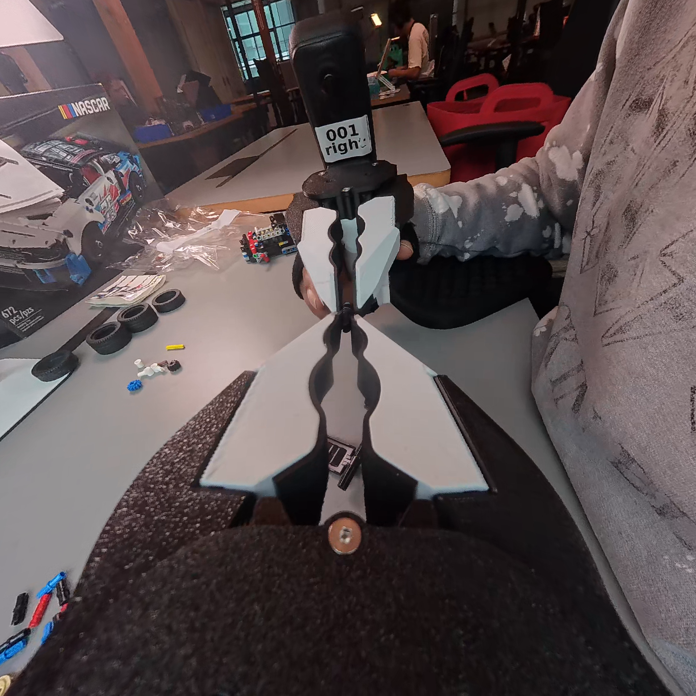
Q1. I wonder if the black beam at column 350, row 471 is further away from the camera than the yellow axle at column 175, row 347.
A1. No

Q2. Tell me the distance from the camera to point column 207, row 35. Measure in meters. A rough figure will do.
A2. About 4.48 m

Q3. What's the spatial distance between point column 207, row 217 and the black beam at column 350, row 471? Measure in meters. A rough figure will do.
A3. About 0.66 m

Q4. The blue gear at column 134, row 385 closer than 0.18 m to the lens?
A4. No

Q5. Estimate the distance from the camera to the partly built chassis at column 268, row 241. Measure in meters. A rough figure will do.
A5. About 0.50 m

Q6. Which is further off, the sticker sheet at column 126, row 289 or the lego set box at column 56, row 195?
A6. The sticker sheet

